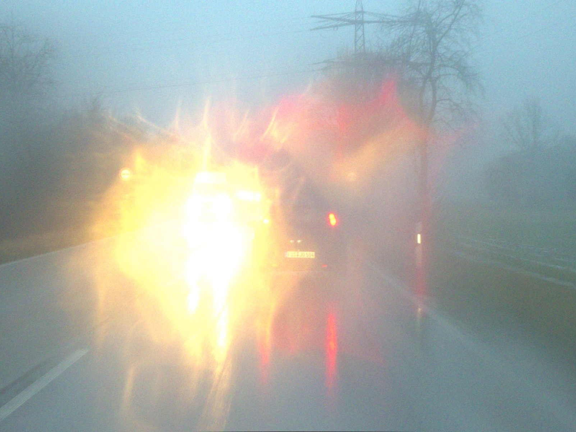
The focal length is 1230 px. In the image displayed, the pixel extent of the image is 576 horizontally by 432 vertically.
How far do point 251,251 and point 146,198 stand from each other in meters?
37.6

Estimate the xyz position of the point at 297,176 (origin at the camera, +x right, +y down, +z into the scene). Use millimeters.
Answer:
(446, -1827, 57403)

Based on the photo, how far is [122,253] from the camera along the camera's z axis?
57.2 metres

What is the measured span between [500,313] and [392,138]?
41.7 meters

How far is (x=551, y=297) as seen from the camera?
1566 centimetres

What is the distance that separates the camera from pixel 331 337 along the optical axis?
20.5 metres

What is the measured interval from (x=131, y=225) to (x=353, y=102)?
11.8 meters

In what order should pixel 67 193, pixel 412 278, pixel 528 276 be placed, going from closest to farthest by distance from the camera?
pixel 528 276 < pixel 412 278 < pixel 67 193

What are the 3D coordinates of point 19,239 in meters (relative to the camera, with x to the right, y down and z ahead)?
(-5.43, 0.47, 25.00)

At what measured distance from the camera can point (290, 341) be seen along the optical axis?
20.3m

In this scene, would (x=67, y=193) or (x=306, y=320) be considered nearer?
(x=306, y=320)

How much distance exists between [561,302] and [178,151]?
140 feet

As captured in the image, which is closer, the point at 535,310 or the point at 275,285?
the point at 535,310

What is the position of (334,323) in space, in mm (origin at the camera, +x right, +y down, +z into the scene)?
(773, 1766, 20402)

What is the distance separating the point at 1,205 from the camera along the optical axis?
24827mm

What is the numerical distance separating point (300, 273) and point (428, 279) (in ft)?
16.1

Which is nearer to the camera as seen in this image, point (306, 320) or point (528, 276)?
point (528, 276)

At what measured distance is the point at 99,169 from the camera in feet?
188

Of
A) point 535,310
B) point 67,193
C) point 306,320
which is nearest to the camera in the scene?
point 535,310

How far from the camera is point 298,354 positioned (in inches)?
797

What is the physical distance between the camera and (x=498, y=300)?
1658cm

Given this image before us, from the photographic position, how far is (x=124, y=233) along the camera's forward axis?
2259 inches

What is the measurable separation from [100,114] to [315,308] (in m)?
38.4
